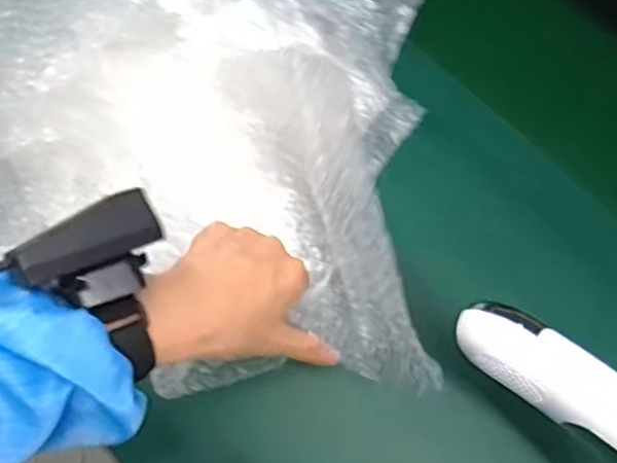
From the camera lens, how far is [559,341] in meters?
0.327

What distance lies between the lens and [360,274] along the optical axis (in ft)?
1.319

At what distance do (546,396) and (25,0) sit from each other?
1.502 feet

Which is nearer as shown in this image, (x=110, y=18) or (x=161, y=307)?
(x=161, y=307)

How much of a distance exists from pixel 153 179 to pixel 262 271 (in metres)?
0.124

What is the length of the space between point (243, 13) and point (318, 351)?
261 mm

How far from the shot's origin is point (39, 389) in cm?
27.9

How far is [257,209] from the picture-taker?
1.497 feet

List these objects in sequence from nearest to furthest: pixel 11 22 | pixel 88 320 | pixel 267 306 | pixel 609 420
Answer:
pixel 88 320, pixel 609 420, pixel 267 306, pixel 11 22

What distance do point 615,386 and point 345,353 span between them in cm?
16.5

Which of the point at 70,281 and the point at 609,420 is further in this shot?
the point at 609,420

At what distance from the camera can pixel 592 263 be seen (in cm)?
56.4

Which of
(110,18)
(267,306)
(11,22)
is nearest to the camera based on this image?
(267,306)

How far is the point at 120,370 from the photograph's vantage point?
284 millimetres

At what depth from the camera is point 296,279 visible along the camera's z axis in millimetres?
394

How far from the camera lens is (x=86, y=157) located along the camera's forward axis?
45.6 centimetres

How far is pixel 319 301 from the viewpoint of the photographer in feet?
1.400

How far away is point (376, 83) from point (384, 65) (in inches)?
1.09

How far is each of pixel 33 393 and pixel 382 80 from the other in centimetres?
34.4

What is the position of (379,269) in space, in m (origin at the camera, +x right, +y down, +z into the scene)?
(0.042, 0.022, 0.394)

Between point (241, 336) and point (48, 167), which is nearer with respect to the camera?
point (241, 336)

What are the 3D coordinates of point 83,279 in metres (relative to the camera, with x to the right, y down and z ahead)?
(-0.104, 0.022, 0.298)

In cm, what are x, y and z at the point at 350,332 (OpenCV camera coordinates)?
(2.7, 6.6, 43.1)
